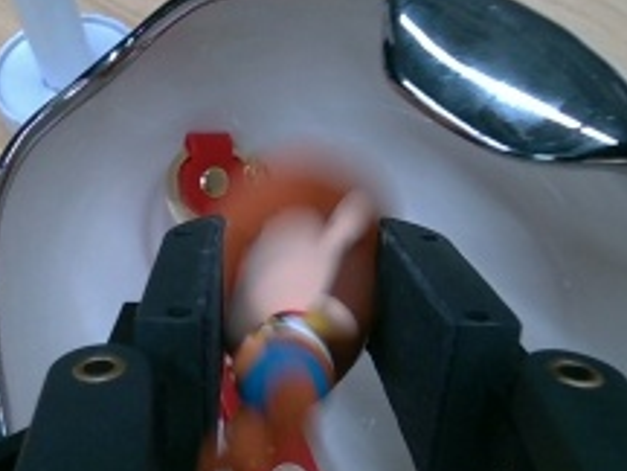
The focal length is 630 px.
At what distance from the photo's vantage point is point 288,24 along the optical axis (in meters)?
0.126

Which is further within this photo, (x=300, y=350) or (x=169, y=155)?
(x=169, y=155)

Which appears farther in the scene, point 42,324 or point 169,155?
point 169,155

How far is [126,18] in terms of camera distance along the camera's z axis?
25.8 centimetres

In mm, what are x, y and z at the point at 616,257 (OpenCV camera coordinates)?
(51, 4, 112)

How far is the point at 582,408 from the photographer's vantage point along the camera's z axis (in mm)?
67

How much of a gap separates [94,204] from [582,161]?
0.339 feet

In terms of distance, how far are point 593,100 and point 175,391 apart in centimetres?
6.8

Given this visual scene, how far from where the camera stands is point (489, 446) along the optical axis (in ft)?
0.261

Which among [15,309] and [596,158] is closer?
[596,158]

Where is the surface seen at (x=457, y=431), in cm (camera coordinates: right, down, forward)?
(1.7, 2.4, 7.9)

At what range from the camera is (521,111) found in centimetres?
9.0

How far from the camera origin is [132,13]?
0.260 metres

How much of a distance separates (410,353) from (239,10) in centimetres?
7.5

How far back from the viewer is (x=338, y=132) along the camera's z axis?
0.458ft

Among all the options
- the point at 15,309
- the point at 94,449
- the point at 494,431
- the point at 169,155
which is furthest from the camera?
the point at 169,155

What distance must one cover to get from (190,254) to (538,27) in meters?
0.061

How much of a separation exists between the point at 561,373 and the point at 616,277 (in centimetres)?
4.7

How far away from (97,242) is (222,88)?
0.048 metres

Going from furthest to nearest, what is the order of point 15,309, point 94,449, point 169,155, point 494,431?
point 169,155, point 15,309, point 494,431, point 94,449

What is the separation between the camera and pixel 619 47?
261 mm

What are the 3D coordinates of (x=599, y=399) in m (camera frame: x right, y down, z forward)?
(0.029, 0.017, 0.068)

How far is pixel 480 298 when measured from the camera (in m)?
0.082
